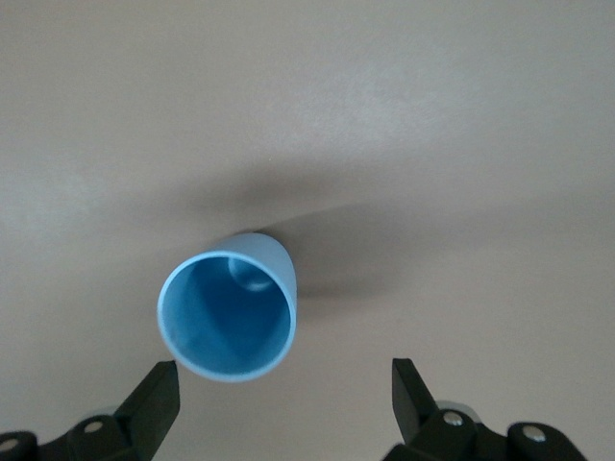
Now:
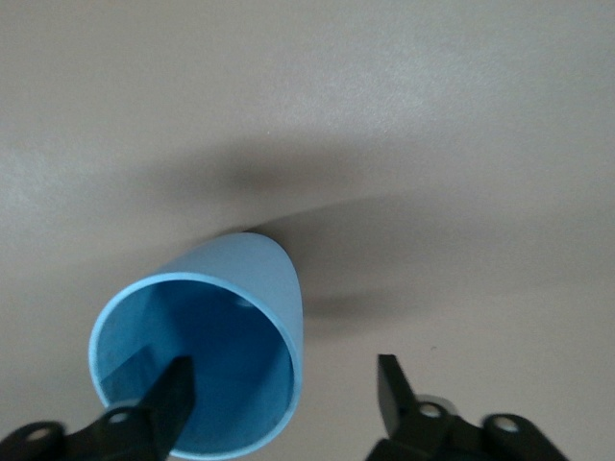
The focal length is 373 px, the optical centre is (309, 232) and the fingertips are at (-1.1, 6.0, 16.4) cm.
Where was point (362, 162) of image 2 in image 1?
[348, 177]
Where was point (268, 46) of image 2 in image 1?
[270, 97]
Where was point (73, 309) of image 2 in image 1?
[120, 297]
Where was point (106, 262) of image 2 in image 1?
[146, 258]
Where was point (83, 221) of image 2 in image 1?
[129, 227]
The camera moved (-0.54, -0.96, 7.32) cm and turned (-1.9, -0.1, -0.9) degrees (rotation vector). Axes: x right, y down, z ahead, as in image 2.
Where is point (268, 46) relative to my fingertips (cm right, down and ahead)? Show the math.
In image 1: (270, 97)
Lens distortion: small
With the camera's turn undone = (270, 97) rotated by (1.9, 0.1, 0.9) degrees = (272, 82)
Parallax in y = 82 - 46 = 36 px
Pixels from centre = 82 - 232 = -150 px
Depth = (focal length · move down - pixels from centre · move ahead) / parallax = (373 · (-0.96) - (-150) · 7.32) / 36 = (-358.08 - (-1098)) / 36 = 739.92 / 36 = 20.6 cm
Right of the camera = (x - centre x) · depth / focal length = (268 - 309) · 20.6 / 373 = -2.3 cm
Down from the camera = (y - centre y) · depth / focal length = (46 - 232) · 20.6 / 373 = -10.3 cm
From the fingertips = (right, down, depth) - fingertips = (-2.3, -10.3, 20.6) - (-1.1, 6.0, 16.4) = (-1.2, -16.3, 4.2) cm
Between the fingers? no
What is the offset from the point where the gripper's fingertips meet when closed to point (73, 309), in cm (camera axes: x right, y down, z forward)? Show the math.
In image 1: (120, 297)
Lens distortion: small
With the camera's turn undone = (120, 297) rotated by (1.9, 0.1, 0.9) degrees = (121, 281)
Parallax in x = 121 - 73 = 48 px
Pixels from centre = 121 - 309 = -188 px
Depth = (focal length · move right - pixels from centre · move ahead) / parallax = (373 · (-0.54) - (-188) · 7.32) / 48 = (-201.42 - (-1376.16)) / 48 = 1174.74 / 48 = 24.5 cm
Right of the camera ≈ -15.7 cm
Down from the camera ≈ 5.2 cm
From the fingertips = (right, down, depth) - fingertips = (-15.7, 5.2, 24.5) - (-1.1, 6.0, 16.4) = (-14.6, -0.8, 8.1) cm
Between the fingers? no
